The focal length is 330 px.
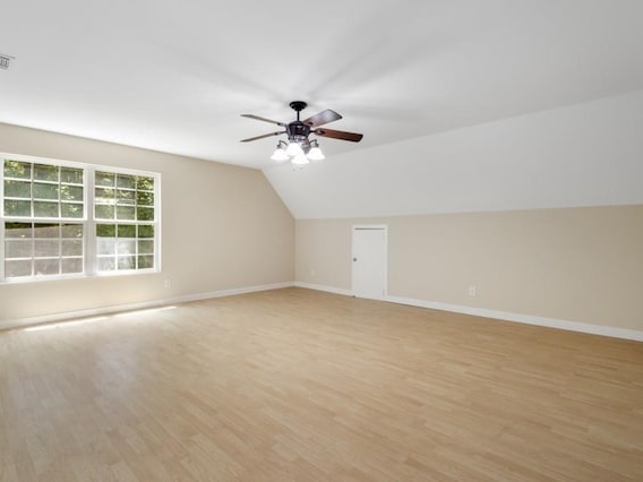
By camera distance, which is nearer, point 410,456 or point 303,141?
point 410,456

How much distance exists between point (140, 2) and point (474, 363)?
4.00 metres

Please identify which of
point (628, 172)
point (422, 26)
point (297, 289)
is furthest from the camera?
point (297, 289)

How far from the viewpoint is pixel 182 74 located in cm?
287

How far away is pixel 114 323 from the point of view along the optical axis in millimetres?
4567

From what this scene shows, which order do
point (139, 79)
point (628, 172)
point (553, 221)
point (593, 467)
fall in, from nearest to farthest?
point (593, 467) < point (139, 79) < point (628, 172) < point (553, 221)

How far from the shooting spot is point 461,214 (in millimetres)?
5564

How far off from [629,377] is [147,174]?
670cm

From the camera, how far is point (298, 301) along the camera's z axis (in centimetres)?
627

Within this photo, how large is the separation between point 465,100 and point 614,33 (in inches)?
48.5

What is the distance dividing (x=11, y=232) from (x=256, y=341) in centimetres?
365

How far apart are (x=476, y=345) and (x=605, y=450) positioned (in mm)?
1871

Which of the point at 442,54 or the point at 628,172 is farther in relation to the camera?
the point at 628,172

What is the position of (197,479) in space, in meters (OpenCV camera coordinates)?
(-0.65, 1.25, 1.70)

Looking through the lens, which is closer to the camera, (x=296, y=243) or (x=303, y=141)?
(x=303, y=141)

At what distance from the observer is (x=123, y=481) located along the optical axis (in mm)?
1662

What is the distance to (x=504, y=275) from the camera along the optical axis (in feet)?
16.8

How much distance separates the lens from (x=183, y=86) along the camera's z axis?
3107 millimetres

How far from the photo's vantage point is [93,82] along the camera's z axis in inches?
118

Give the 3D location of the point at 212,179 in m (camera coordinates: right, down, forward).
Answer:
(-2.13, -1.20, 6.33)

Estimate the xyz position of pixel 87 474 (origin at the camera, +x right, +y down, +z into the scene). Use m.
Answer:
(-1.24, 1.24, 1.70)

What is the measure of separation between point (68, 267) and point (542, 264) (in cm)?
689

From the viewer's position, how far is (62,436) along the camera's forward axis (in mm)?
2032
